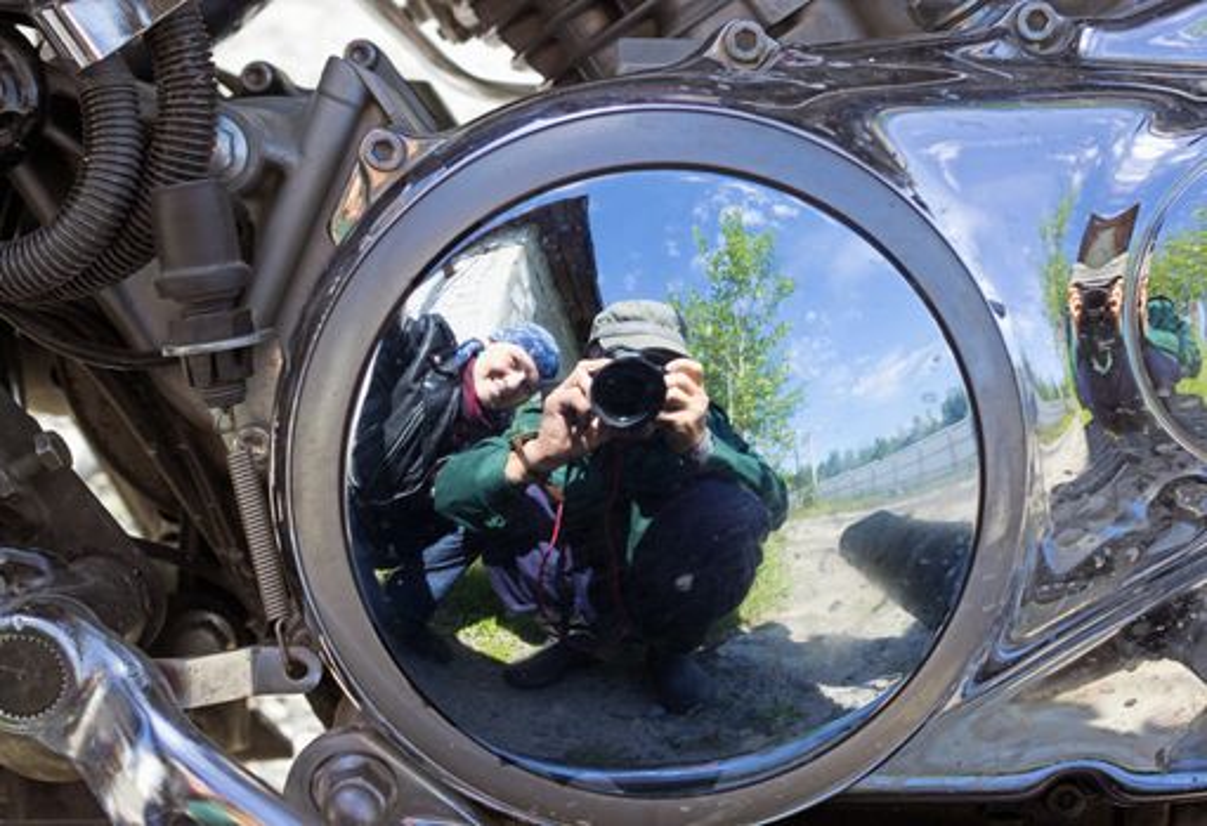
The coil spring width?
-> 0.8 cm
check: width of the motorcycle engine part at [204, 289] < 5 cm?
Options: Yes | No
-> Yes
Determine the length of the motorcycle engine part at [204, 289].
Options: 7.0 cm | 3.8 cm
-> 7.0 cm
If I'm looking through this camera, how far away is the motorcycle engine part at [204, 289]?
Options: 76.3 cm | 41.0 cm
-> 76.3 cm
